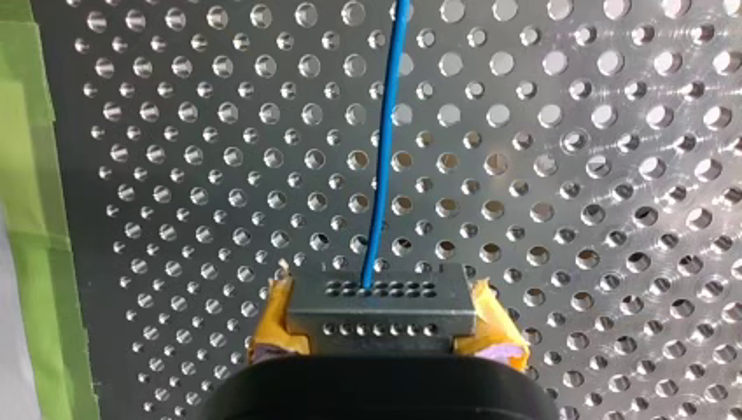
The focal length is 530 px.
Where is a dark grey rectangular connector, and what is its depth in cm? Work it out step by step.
Pixel: (405, 315)
Edge pixels: (289, 308), (473, 308)
Size in pixels = 473 − 289 = 184 px
True size ≈ 4.1 cm
Depth = focal length × true size ÷ size in pixels = 530 × 4.1 ÷ 184 = 11.8 cm
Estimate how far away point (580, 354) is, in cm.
24.3
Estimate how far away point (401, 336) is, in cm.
11.7
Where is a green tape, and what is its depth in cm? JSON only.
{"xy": [28, 165], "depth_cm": 27.3}
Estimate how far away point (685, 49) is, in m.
0.195
